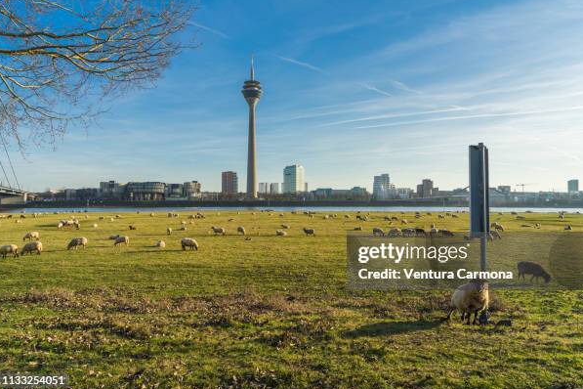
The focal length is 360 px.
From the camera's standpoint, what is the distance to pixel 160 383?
690cm

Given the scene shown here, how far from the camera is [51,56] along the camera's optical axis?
26.8 feet

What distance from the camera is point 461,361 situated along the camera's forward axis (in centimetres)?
772

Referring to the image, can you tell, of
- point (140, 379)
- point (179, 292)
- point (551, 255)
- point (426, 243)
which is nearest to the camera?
point (140, 379)

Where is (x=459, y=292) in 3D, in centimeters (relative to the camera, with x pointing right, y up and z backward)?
(484, -283, -1042)

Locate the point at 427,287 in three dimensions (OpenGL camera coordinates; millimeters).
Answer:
(5871, -4040, -15646)

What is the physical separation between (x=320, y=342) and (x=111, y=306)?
800 cm

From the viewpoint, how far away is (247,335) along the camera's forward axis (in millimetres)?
9503

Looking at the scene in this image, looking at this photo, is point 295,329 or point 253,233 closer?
point 295,329

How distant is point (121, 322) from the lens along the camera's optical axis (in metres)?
10.5

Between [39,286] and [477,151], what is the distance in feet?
59.8

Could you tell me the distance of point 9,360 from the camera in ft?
25.7

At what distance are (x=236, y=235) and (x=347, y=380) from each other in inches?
1328

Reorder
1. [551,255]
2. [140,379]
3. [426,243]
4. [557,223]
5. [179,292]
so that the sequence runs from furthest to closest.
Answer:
[557,223]
[426,243]
[551,255]
[179,292]
[140,379]

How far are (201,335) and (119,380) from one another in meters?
2.67

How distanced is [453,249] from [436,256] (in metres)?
2.62

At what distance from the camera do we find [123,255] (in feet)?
83.9

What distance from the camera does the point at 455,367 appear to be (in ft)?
24.4

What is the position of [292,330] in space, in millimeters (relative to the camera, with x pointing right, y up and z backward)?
(26, -3690, -9803)

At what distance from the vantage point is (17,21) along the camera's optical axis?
25.2ft

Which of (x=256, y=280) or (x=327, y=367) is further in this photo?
(x=256, y=280)

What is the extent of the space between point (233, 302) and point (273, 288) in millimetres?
2995

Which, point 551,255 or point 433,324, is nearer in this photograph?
point 433,324
